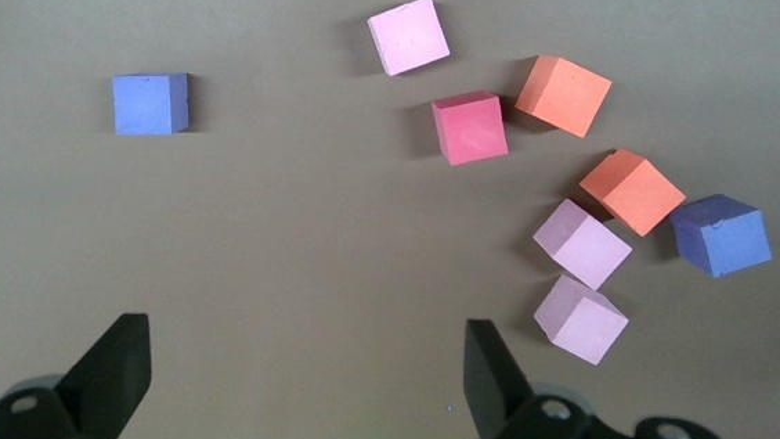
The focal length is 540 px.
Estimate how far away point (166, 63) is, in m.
0.59
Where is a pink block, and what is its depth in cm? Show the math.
Location: (410, 40)
Opposite edges: (376, 47), (440, 25)
Span in the image = √((440 - 376)² + (47 - 25)²) = 68 px
Physical span ≈ 6.5 cm
Distance from the camera = focal length · physical span / span in the image = 540 · 6.5 / 68 = 51.6 cm
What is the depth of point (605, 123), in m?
0.59
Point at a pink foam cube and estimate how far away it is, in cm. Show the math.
Location: (573, 236)
Opposite edges: (564, 266), (599, 222)
Span in the image = √((599 - 564)² + (266 - 222)²) = 56 px
Physical span ≈ 5.9 cm
Distance from the camera = focal length · physical span / span in the image = 540 · 5.9 / 56 = 56.9 cm
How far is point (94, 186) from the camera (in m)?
0.62
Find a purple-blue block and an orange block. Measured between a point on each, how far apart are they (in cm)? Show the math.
Purple-blue block: pixel (719, 231), depth ≈ 55.3 cm
Orange block: pixel (624, 183), depth ≈ 54.5 cm
Offset across the image ≈ 11.6 cm
Depth offset = 55.3 - 54.5 = 0.8 cm
Straight-line distance = √(offset across the image² + depth offset²) = √(11.6² + 0.8²) = 11.6 cm
